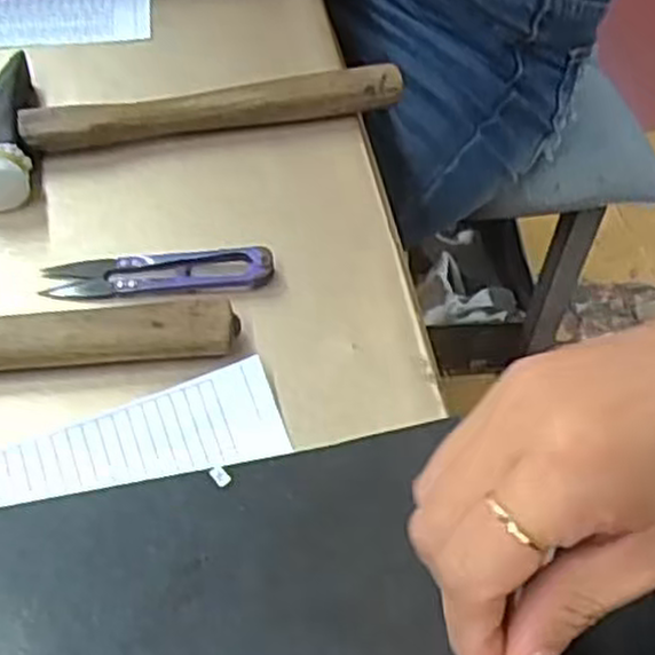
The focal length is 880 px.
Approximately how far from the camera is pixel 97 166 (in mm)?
433

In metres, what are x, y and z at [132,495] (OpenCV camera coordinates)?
(-0.069, 0.060, 0.314)

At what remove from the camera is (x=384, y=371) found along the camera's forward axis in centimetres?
37.2

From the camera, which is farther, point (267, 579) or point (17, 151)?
point (17, 151)

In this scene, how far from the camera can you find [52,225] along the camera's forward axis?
41.9cm

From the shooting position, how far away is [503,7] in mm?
614

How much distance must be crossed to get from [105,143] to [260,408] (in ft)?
0.55

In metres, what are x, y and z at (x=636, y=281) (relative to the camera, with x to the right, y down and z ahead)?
(0.468, -0.070, 1.336)

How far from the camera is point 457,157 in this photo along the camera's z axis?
25.20 inches

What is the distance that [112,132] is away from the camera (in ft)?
1.41

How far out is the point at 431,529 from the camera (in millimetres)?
232

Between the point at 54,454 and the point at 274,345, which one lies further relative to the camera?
the point at 274,345

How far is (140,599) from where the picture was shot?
0.29 m

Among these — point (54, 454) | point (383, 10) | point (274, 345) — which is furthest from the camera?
point (383, 10)

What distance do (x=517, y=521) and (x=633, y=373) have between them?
49mm

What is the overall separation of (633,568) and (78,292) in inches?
10.19

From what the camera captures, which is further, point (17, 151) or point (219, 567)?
point (17, 151)

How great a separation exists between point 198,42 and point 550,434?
1.188ft

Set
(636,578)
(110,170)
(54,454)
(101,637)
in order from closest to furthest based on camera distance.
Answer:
(636,578)
(101,637)
(54,454)
(110,170)

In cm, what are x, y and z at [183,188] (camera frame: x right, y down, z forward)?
(-7.0, -6.8, 43.1)

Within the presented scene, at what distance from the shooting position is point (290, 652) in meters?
0.28

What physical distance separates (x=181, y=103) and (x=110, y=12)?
112 millimetres

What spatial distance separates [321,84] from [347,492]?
226 mm
